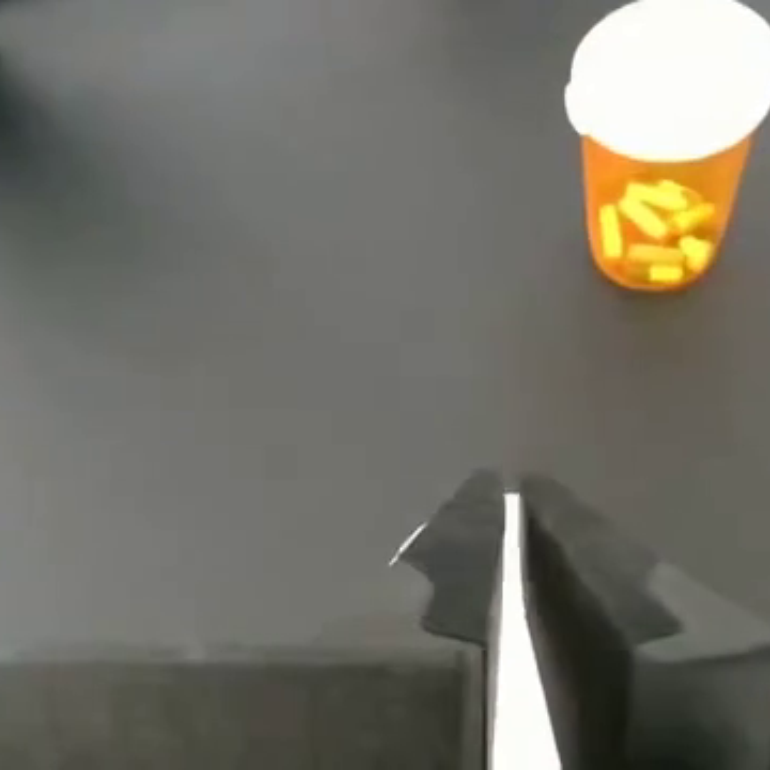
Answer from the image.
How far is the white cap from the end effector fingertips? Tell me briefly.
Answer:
Around 10.7 centimeters to the white cap.
